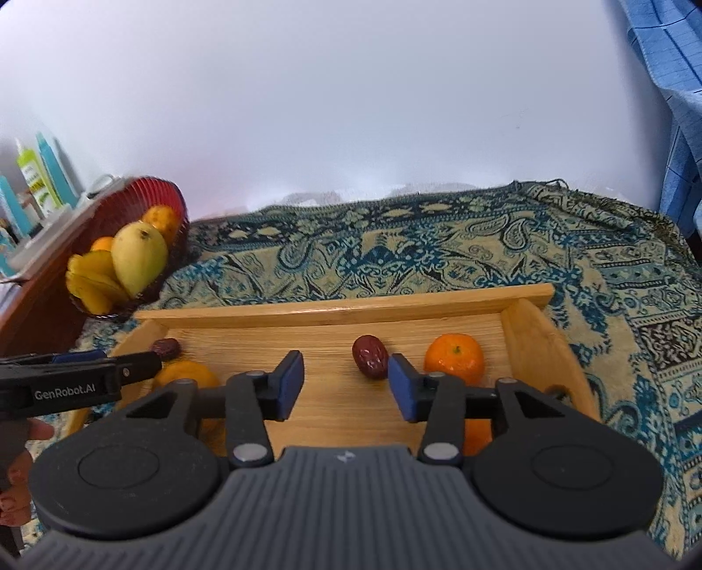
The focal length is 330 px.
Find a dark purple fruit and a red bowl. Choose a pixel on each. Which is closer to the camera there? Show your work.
Dark purple fruit: pixel (369, 353), depth ≈ 20.5 cm
Red bowl: pixel (127, 204), depth ≈ 42.1 cm
Depths: 20.5 < 42.1
Answer: dark purple fruit
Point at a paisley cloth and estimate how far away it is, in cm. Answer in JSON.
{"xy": [622, 270], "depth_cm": 23.5}
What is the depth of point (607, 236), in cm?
27.3
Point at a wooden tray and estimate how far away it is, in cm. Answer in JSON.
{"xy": [342, 408], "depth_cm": 19.8}
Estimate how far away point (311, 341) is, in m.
0.243
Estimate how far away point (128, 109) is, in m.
0.433
